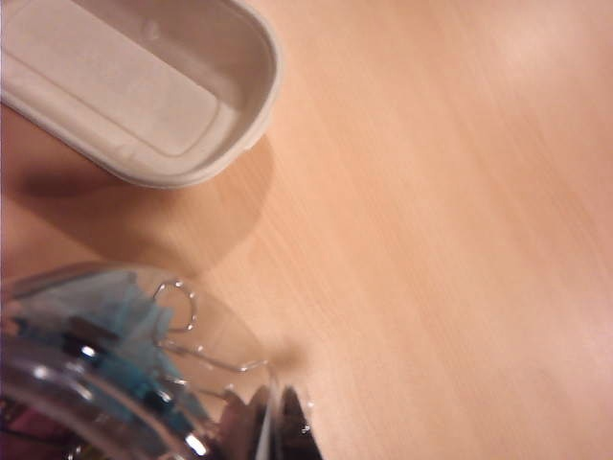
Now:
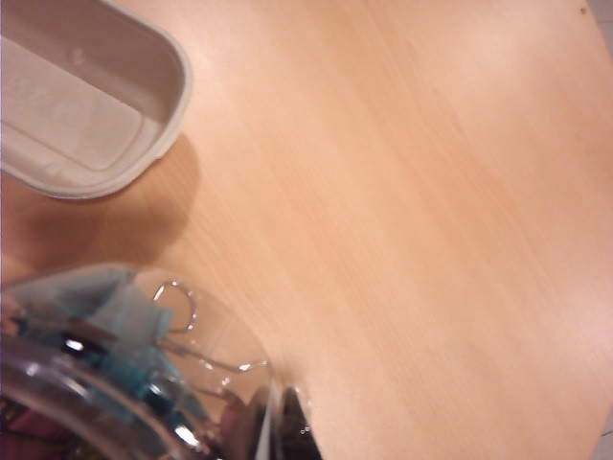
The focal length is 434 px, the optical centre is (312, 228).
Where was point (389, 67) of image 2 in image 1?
[472, 66]
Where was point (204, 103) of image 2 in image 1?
[281, 92]
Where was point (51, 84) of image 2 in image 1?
[125, 60]
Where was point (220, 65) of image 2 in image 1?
[300, 52]
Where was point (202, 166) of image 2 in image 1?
[277, 159]
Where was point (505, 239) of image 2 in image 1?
[580, 258]
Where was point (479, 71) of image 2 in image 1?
[563, 77]
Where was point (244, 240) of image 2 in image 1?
[316, 241]
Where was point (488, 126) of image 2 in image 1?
[569, 137]
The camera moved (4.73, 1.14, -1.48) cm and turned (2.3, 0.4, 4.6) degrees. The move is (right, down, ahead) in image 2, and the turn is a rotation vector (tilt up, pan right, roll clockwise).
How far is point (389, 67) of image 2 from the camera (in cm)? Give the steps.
Match in image 1: (472, 66)
Lens distortion: small
Without the rotation = (472, 66) rotated by (-2.3, -0.4, -4.6) degrees = (454, 74)
Disparity in x = 454 − 389 = 65 px
Pixels from centre = 454 − 312 = 142 px
Depth = (focal length × move right − pixels from centre × move ahead) / disparity = (434 × 4.73 − 142 × (-1.48)) / 65 = (2052.82 − (-210.16)) / 65 = 2262.98 / 65 = 34.8 cm
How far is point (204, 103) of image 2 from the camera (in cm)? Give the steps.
Match in image 1: (281, 92)
Lens distortion: small
Without the rotation = (281, 92) rotated by (-2.3, -0.4, -4.6) degrees = (268, 114)
Disparity in x = 268 − 204 = 64 px
Pixels from centre = 268 − 312 = -44 px
Depth = (focal length × move right − pixels from centre × move ahead) / disparity = (434 × 4.73 − (-44) × (-1.48)) / 64 = (2052.82 − 65.12) / 64 = 1987.7 / 64 = 31.1 cm
